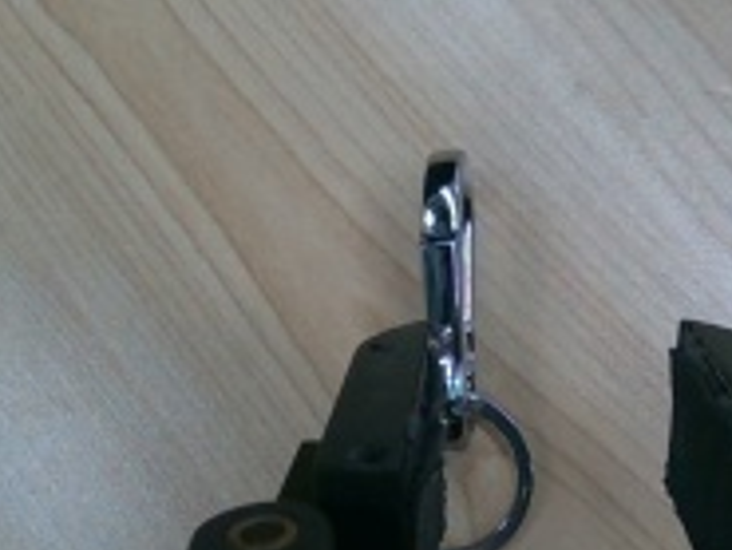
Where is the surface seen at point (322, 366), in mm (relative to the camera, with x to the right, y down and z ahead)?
(-7, 16, 152)

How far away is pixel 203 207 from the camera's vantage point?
16.2 cm

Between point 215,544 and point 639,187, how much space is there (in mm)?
105

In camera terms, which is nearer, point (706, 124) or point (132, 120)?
point (706, 124)

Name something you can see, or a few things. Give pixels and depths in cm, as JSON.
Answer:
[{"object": "snap hook", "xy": [449, 294], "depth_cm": 12.9}]

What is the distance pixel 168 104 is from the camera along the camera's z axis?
167 millimetres

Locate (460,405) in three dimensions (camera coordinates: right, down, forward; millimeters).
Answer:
(16, 22, 143)

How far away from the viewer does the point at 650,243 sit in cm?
14.5

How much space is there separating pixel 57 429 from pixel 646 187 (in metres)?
0.112

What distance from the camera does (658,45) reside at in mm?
152

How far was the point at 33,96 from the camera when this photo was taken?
17.3 cm

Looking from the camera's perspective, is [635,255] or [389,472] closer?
[389,472]

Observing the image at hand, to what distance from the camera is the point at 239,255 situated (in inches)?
6.26

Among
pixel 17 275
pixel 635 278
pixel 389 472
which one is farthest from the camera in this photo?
pixel 17 275

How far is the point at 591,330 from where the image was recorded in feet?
0.473

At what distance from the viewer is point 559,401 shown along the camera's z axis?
0.143 meters

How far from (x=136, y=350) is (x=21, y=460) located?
0.028 meters

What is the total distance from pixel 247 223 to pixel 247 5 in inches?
1.64
